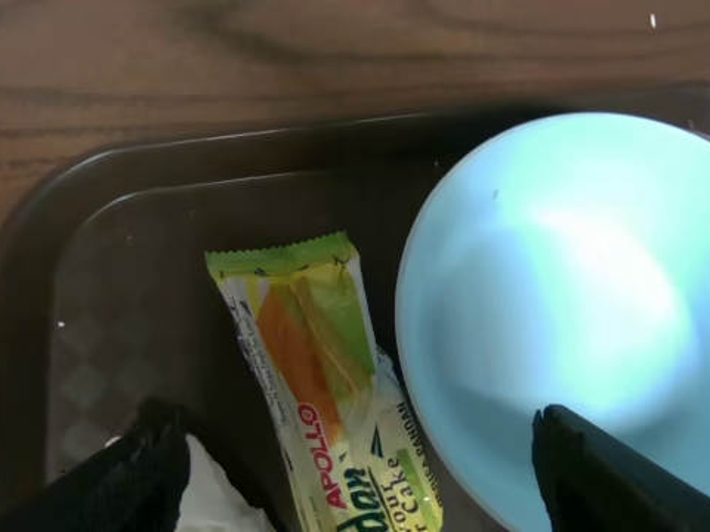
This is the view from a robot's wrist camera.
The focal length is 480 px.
Query: How far from the tips of my gripper is the textured dark brown tray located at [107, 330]?
A) 10.8 cm
B) 5.6 cm
Result: A
Query: How much more forward travel do the fingers need to be level with the light blue bowl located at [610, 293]?
A) 3.7 cm
B) 16.1 cm
C) 7.8 cm
Result: C
Query: State the lateral offset of the light blue bowl with respect to the gripper tips.
A) left by 9.2 cm
B) right by 9.2 cm
Result: B
